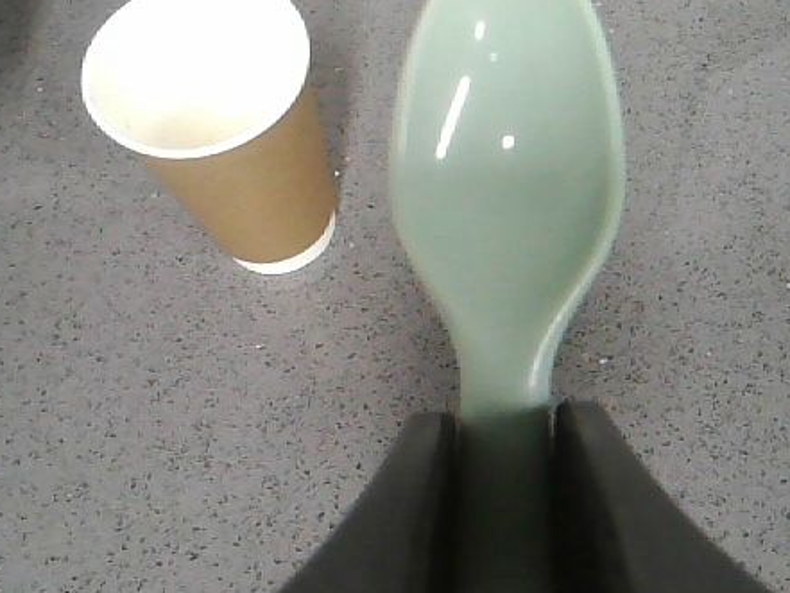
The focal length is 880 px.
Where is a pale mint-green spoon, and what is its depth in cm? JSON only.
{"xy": [506, 165], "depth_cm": 15.7}
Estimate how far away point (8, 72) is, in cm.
52.0
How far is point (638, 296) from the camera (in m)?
0.435
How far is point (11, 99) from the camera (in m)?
0.510
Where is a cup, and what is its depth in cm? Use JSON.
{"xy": [194, 72], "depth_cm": 39.0}
